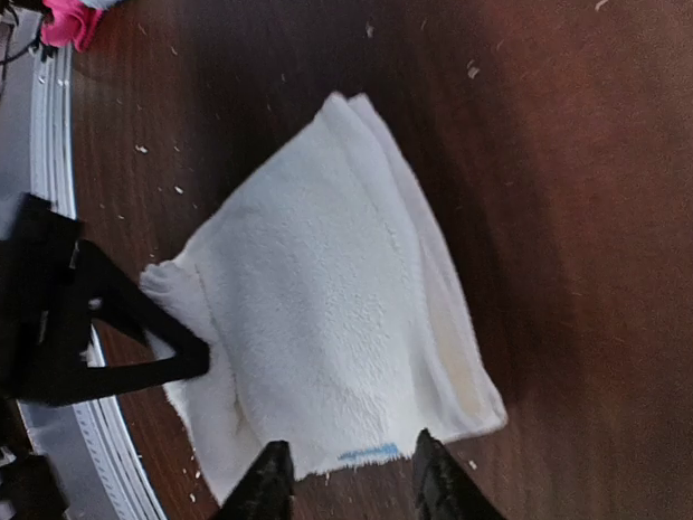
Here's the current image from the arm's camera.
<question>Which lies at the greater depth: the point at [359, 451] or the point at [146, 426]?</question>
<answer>Of the point at [359, 451] and the point at [146, 426], the one farther from the camera is the point at [146, 426].</answer>
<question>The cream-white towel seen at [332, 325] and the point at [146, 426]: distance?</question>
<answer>The direct distance between the cream-white towel seen at [332, 325] and the point at [146, 426] works out to 202 mm.</answer>
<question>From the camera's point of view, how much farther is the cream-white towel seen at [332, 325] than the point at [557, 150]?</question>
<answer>The depth gap between the point at [557, 150] and the farther cream-white towel seen at [332, 325] is 36 mm.</answer>
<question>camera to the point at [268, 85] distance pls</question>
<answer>The point at [268, 85] is at a depth of 162 mm.</answer>
